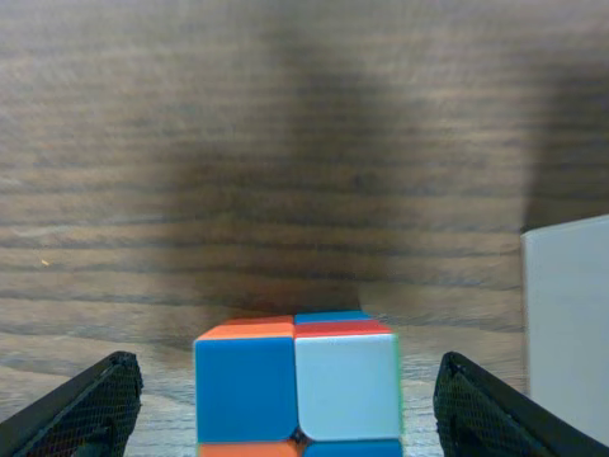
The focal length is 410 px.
pixel <383, 185> z-depth:
0.154 meters
pixel <230, 99> z distance from camera:
0.158 meters
line length pixel <324, 177> to pixel <230, 99>:
0.047 meters
camera depth of pixel <14, 132>:
0.155 meters
